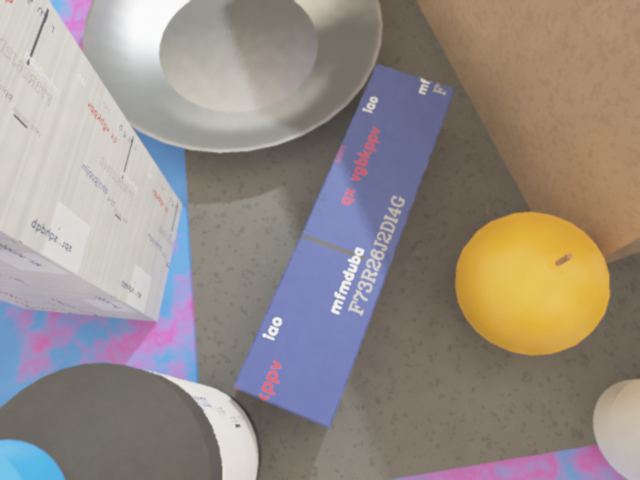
From the lens, the spot at pixel x=388, y=251 is about 0.23 m away.
The distance from the box at x=346, y=249 to the spot at pixel x=295, y=115 is 0.10 m.
The z-distance from the camera to the box at x=346, y=249 is 0.23 m.
The camera sees the spot at pixel x=384, y=298 at a depth of 0.26 m.
In this image, the depth of the spot at pixel x=295, y=115 is roughly 0.28 m.
The spot at pixel x=161, y=365 lies at a distance from the spot at pixel x=461, y=77 of about 0.25 m.
The spot at pixel x=628, y=130 has a depth from the camera of 0.19 m.
